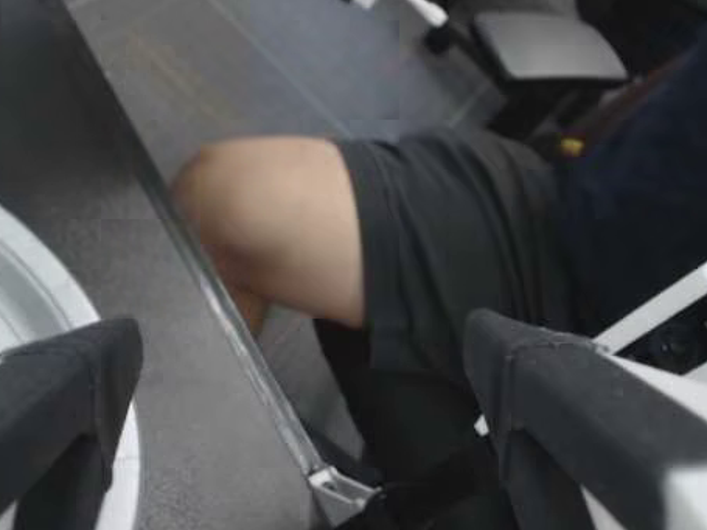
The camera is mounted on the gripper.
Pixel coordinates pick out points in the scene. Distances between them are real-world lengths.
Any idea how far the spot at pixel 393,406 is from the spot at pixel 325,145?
Approximately 0.217 m.
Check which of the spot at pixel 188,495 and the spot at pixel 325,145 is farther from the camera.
The spot at pixel 325,145.
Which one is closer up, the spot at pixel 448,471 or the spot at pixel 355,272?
The spot at pixel 448,471.
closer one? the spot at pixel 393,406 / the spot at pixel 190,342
The spot at pixel 190,342.
